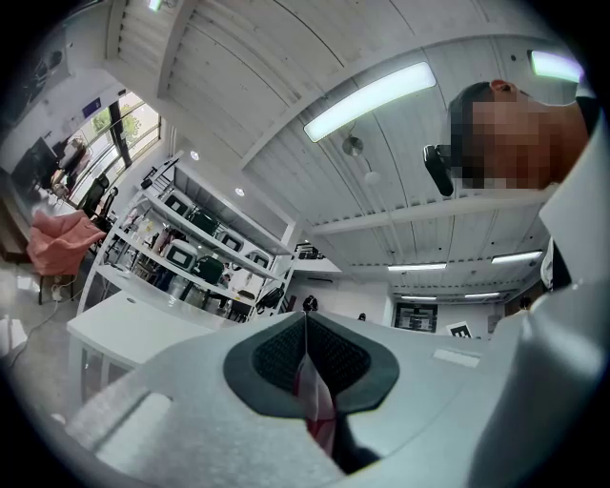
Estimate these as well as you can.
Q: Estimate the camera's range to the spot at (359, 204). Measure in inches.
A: Maybe 90.7 inches.
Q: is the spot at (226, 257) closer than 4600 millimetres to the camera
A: yes
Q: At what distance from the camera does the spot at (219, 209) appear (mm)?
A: It's about 1633 millimetres away.
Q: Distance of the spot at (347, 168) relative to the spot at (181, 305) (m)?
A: I get 2.708 metres.
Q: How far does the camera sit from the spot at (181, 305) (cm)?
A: 126.6 centimetres.
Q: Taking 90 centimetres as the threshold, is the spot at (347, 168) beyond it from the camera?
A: yes
